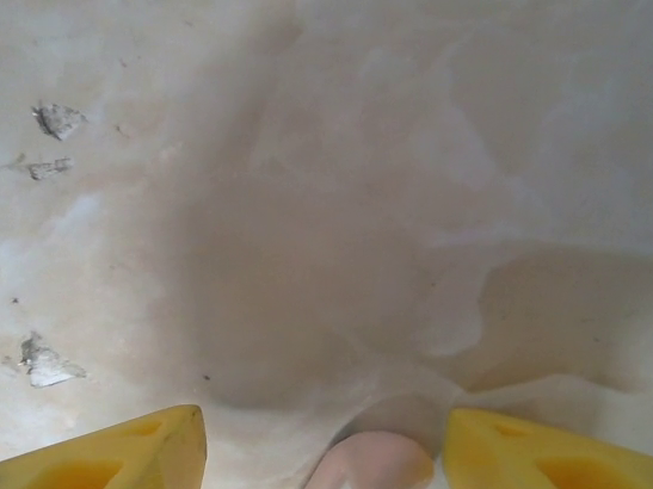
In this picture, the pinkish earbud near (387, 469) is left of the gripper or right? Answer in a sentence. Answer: The pinkish earbud near (387, 469) lies to the gripper's right.
